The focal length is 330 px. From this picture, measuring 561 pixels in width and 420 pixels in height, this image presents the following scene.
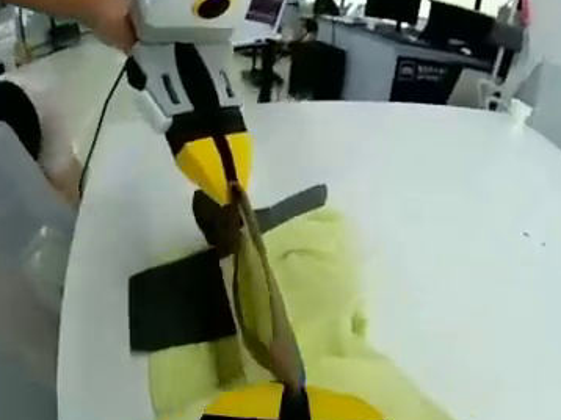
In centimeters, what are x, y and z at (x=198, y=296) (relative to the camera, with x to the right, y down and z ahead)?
(-7.4, 7.8, 28.5)

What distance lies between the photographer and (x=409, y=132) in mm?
615

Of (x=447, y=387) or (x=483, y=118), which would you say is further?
(x=483, y=118)

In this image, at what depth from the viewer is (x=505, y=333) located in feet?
0.859

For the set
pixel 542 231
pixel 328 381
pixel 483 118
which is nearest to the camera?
pixel 328 381

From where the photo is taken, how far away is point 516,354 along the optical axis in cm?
24.1

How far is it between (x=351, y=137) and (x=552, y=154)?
63.9cm

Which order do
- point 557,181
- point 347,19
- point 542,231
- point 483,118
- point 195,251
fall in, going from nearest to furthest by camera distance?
point 195,251
point 542,231
point 557,181
point 483,118
point 347,19

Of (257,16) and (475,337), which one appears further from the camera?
(257,16)

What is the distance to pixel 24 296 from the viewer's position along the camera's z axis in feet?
0.824

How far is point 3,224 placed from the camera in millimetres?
254

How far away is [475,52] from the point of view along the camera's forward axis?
6.801ft

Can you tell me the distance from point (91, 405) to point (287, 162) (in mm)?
396

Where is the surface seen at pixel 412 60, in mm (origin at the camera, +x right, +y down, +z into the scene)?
(878, -1021, 1946)

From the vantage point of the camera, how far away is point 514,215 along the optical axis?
0.427 m

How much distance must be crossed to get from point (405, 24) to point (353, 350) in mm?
3121

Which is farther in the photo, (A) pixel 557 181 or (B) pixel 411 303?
(A) pixel 557 181

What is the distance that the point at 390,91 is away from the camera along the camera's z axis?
207.1cm

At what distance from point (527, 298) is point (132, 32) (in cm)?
48.1

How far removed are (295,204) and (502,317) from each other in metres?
0.256

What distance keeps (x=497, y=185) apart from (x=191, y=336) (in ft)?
1.749

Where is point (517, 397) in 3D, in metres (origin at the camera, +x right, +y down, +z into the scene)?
(0.215, 0.166, 0.206)

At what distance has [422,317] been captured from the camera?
27.8 cm
